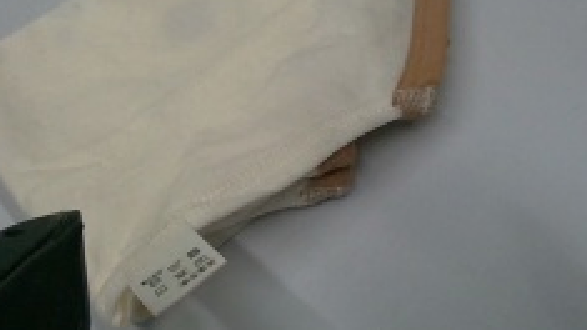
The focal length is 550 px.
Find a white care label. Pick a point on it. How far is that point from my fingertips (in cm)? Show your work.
Where the fingertips would meet: at (339, 218), depth: about 11.2 cm
White care label: at (181, 261), depth: about 12.4 cm
Forward = object depth - fingertip depth = 12.4 - 11.2 = 1.2 cm
Right of the fingertips: about -3.5 cm
Down from the fingertips: about 1.0 cm
Straight-line distance = sqrt(forward^2 + right^2 + down^2) = sqrt(1.2^2 + (-3.5)^2 + 1.0^2) = 3.8 cm
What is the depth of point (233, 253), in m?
0.158
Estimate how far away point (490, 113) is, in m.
0.172
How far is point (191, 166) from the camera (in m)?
0.157
